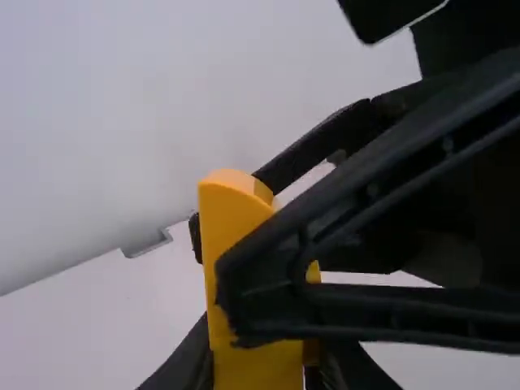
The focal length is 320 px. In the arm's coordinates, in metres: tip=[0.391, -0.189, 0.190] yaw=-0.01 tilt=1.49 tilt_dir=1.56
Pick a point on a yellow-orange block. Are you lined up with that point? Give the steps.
Yellow-orange block: at (231, 221)
Where the gripper would land, going straight down: (268, 313)
Gap right in the image ≈ -0.008 m
Gap up in the image ≈ -0.013 m, ignoring height (the point only appears above the landing spot because of the viewpoint)
Image right, in the arm's axes = (cos(yaw), sin(yaw)) = (cos(-0.01), sin(-0.01)) = (1.000, -0.010)
Image up, in the arm's axes = (-sin(yaw), cos(yaw)) = (0.010, 1.000)
Move = gap right × image right + gap up × image up = -0.008 × (1.000, -0.010) + (-0.013) × (0.010, 1.000) = (-0.008, -0.013) m
Target = tip + move = (0.391, -0.189) + (-0.008, -0.013) = (0.383, -0.202) m
Length of the move = √((-0.008)² + (-0.013)²) = 0.015 m
Lined up (within 0.02 m)? 0.015 < 0.02, so yes
